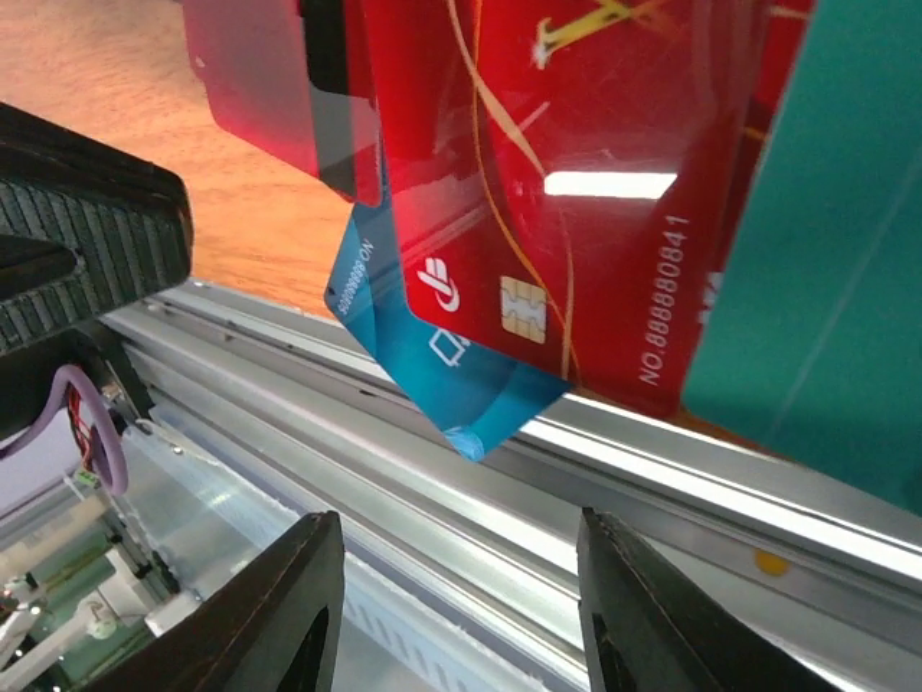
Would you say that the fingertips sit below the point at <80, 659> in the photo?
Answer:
No.
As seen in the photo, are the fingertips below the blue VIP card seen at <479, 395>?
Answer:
Yes.
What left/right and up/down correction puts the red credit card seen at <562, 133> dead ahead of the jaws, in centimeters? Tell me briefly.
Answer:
Move 1.3 cm right and 6.5 cm up.
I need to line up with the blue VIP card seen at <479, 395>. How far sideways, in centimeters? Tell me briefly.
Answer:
Roughly 0.4 cm right.
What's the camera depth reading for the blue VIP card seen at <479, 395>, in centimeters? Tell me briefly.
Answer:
11.6 cm, roughly.
